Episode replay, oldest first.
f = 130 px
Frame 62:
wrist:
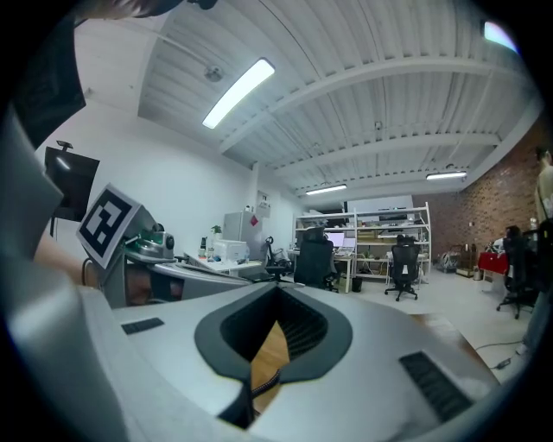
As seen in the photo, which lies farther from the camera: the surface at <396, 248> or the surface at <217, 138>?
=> The surface at <217, 138>, I'd say.
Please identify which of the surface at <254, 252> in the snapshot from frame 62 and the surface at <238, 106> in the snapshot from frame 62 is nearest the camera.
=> The surface at <238, 106> in the snapshot from frame 62 is closer.
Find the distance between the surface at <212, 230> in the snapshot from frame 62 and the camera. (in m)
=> Around 1.68 meters.
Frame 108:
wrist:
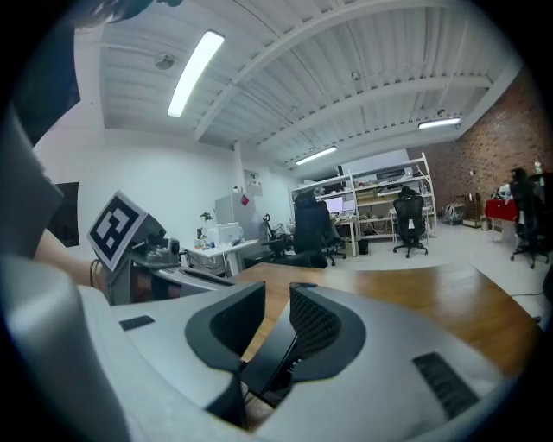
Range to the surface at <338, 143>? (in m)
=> Looks like 3.30 meters.
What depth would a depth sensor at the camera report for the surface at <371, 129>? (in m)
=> Maybe 2.58 meters.
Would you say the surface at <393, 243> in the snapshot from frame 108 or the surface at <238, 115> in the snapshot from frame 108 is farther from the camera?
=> The surface at <393, 243> in the snapshot from frame 108 is the more distant one.
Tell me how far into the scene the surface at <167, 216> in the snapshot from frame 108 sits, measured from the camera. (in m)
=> Approximately 1.73 meters.
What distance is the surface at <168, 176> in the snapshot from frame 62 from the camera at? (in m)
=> About 1.72 meters from the camera.
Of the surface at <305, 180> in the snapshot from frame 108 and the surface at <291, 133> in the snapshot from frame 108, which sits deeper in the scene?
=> The surface at <305, 180> in the snapshot from frame 108 is further.
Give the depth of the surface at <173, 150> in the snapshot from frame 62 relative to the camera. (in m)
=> Somewhere near 1.74 meters.
